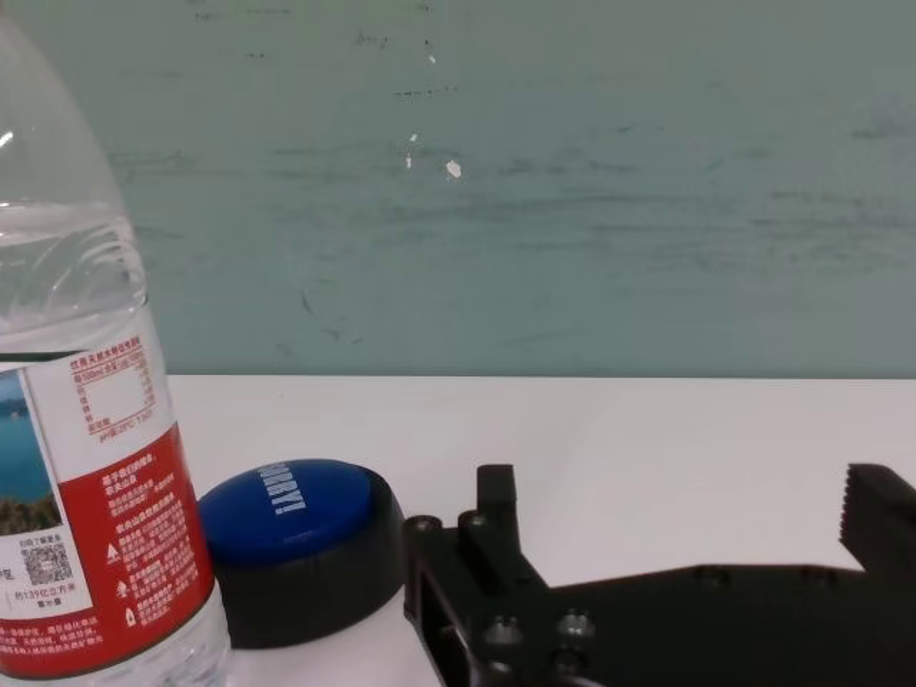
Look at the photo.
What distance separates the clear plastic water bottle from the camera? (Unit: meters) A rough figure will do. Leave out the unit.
0.22

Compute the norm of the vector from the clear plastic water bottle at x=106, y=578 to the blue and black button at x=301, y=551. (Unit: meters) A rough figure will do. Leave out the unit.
0.07

